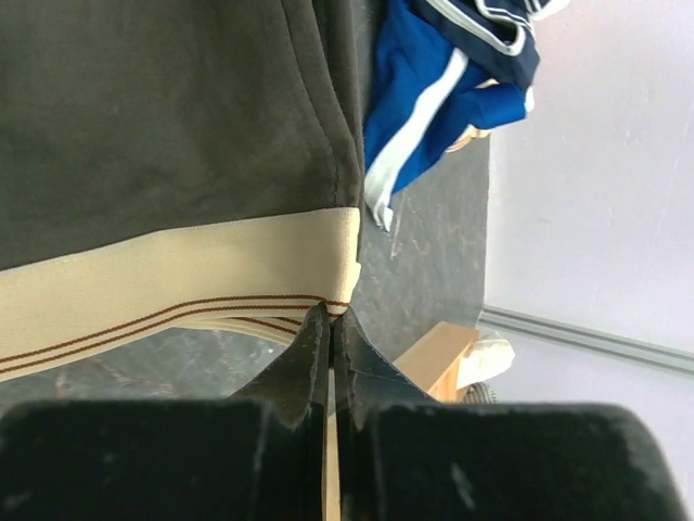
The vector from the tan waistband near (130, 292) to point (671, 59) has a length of 62.2 centimetres.
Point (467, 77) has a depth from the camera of 34.9 centimetres.
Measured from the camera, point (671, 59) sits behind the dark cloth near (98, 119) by 36.7 centimetres.
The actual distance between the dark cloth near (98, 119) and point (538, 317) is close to 80.3 centimetres.
